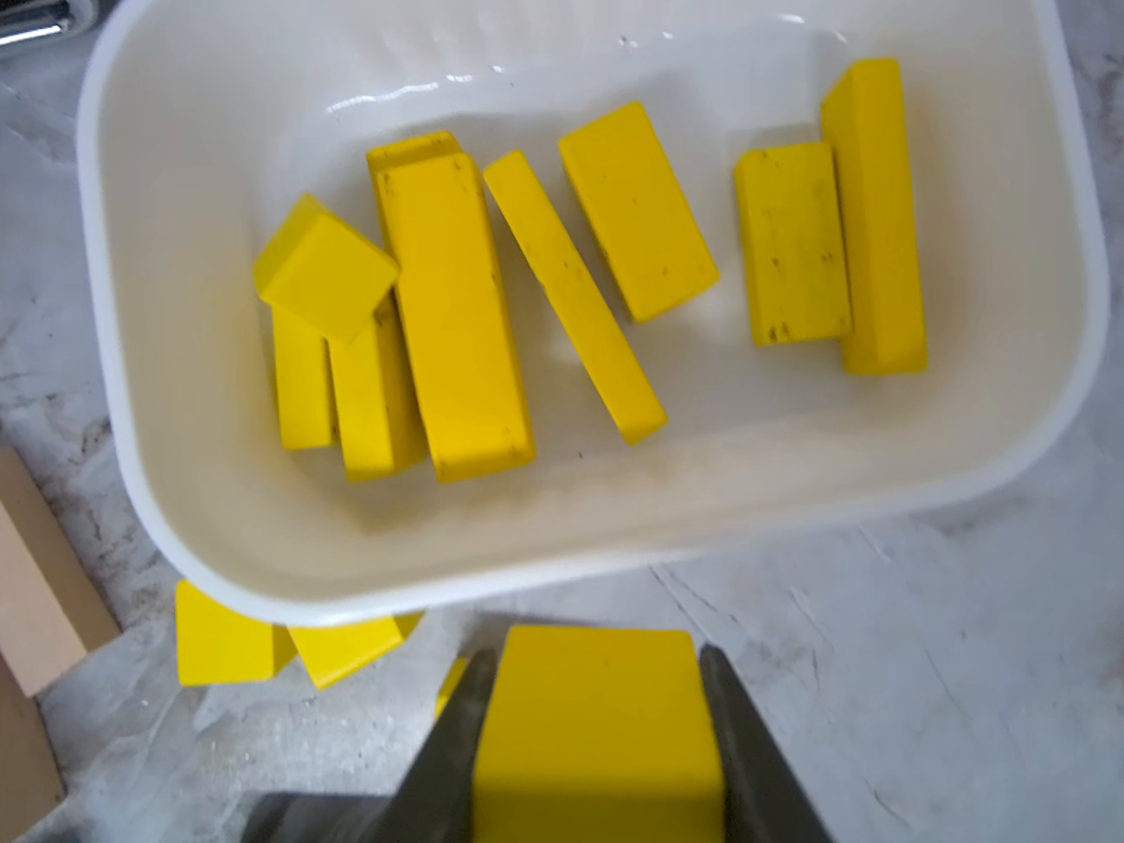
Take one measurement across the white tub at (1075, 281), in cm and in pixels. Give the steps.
Actual size ≈ 24.4 cm
Edge pixels: (100, 349), (1081, 119)
Size in pixels = √((1081 − 100)² + (349 − 119)²) = 1008 px
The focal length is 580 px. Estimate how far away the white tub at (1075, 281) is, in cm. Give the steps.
Depth = focal length × actual size ÷ size in pixels = 580 × 24.4 ÷ 1008 = 14.0 cm
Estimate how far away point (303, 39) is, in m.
0.18
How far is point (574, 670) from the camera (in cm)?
8.3
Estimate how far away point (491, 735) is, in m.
0.07
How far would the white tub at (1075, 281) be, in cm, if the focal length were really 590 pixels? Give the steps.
Depth = focal length × actual size ÷ size in pixels = 590 × 24.4 ÷ 1008 = 14.3 cm
